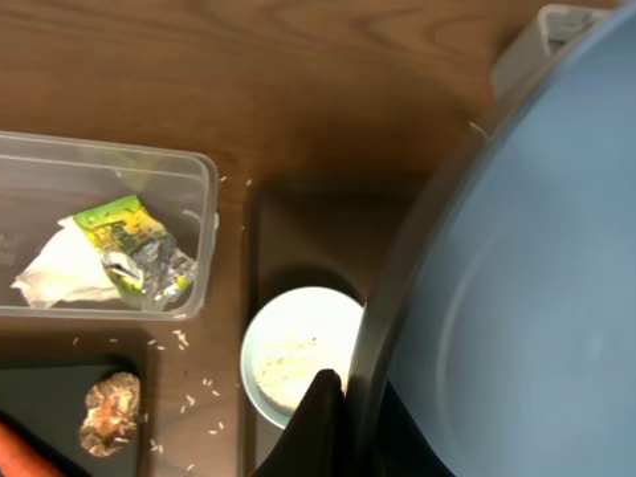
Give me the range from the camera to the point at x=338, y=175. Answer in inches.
The point at x=338, y=175 sits about 18.3 inches away.
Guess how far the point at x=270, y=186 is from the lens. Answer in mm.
It's 450 millimetres away.
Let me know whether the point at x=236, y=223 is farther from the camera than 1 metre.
No
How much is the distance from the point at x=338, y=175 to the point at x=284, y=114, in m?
The distance is about 0.092 metres.
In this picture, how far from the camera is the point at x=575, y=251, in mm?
Approximately 127 millimetres.
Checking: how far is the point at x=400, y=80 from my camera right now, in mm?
Maybe 512 millimetres.
